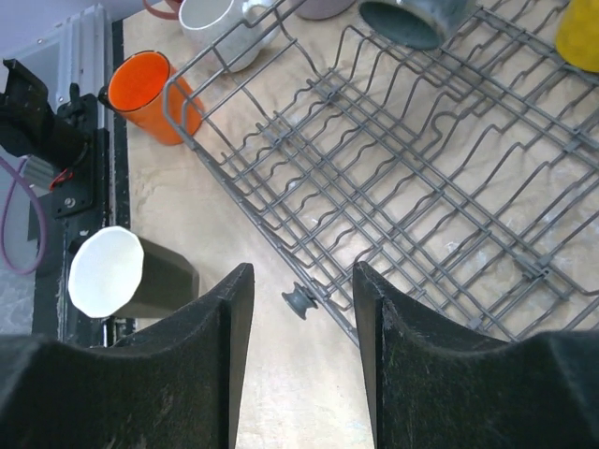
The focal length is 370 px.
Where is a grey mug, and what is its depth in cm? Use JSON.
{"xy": [416, 23], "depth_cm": 29.3}
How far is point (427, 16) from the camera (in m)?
0.262
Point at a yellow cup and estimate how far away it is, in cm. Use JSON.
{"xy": [577, 39], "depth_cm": 35.1}
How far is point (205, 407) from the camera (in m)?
0.076
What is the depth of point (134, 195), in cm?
49.8
